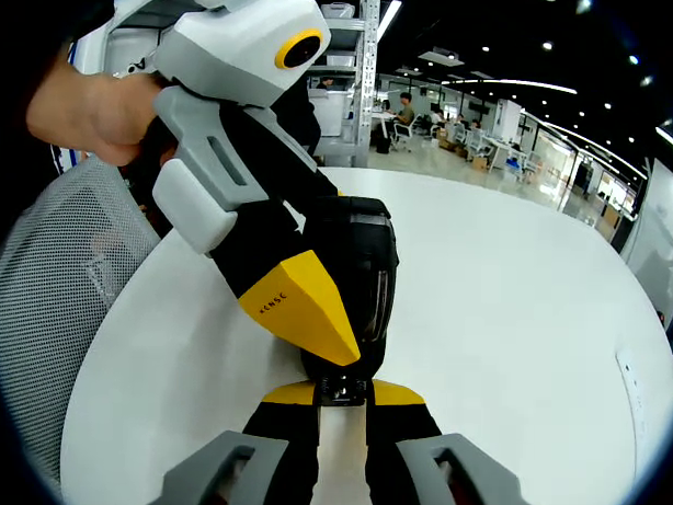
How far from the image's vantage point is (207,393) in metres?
0.109

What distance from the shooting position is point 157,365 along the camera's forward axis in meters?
0.116

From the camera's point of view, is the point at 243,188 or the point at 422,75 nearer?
the point at 243,188

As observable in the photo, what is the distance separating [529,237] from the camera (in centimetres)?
28.7

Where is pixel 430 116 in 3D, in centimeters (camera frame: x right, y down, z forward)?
(220.7, -332.1, 457.7)

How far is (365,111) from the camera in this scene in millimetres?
748

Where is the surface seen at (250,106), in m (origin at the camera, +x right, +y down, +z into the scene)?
(-0.049, -0.083, 0.107)

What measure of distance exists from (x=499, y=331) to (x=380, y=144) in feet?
13.634

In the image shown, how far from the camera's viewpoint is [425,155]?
3883 mm

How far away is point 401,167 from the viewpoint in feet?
10.002

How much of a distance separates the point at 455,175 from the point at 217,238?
3.617m

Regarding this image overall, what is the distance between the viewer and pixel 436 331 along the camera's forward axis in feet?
0.503

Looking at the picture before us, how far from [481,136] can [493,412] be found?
196.17 inches

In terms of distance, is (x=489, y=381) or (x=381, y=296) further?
(x=489, y=381)

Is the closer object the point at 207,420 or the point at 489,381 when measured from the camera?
the point at 207,420

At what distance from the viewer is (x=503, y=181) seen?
10.648 feet

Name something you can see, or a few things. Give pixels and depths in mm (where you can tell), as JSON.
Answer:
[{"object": "grey mesh chair", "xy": [56, 317]}, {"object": "white table", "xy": [516, 317], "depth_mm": 159}, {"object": "black tape measure", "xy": [365, 266], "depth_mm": 87}]

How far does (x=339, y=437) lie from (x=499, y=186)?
13.113ft
